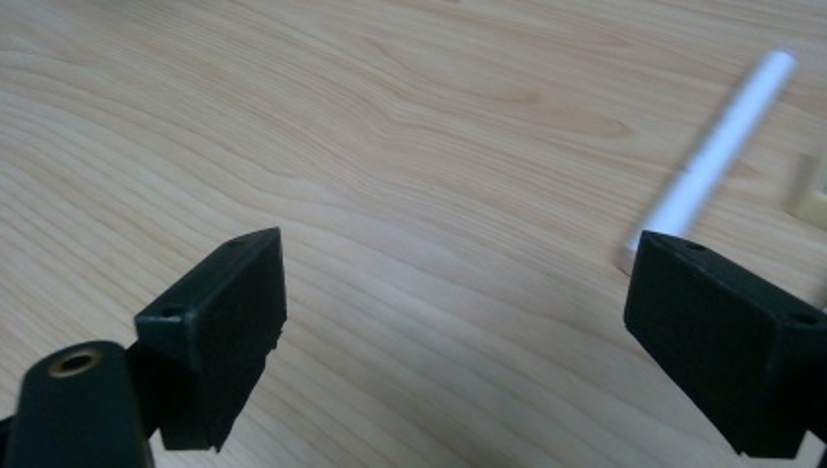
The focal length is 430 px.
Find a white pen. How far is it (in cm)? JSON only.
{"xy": [714, 158], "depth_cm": 15.7}
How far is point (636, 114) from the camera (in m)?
0.187
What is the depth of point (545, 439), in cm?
11.7
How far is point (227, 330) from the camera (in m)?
0.069
